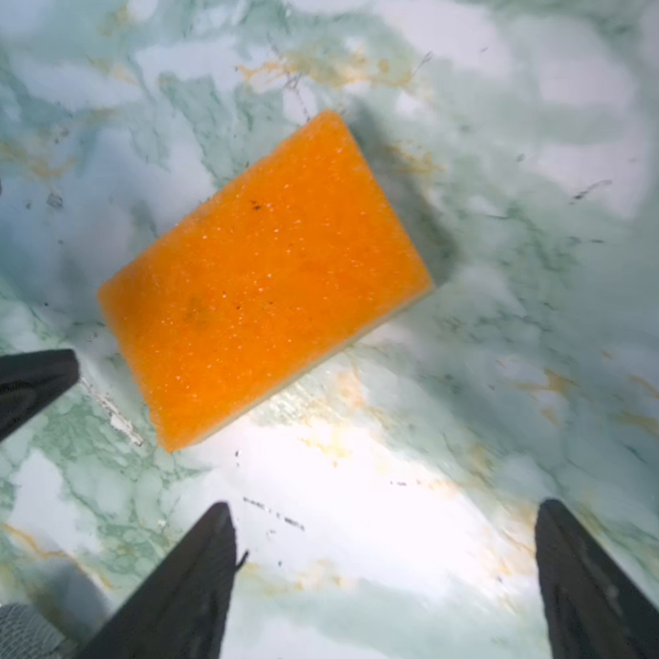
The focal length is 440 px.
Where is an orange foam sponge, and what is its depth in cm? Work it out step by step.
Pixel: (289, 263)
Edge pixels: (127, 363), (385, 195)
Span in pixels = √((385 - 127)² + (363 - 195)²) = 308 px
Real span ≈ 11.5 cm
Distance from the camera = focal length × real span / span in pixels = 440 × 11.5 / 308 = 16.4 cm
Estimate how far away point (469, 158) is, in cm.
16.1
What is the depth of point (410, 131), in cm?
16.7
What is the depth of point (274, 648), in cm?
17.2
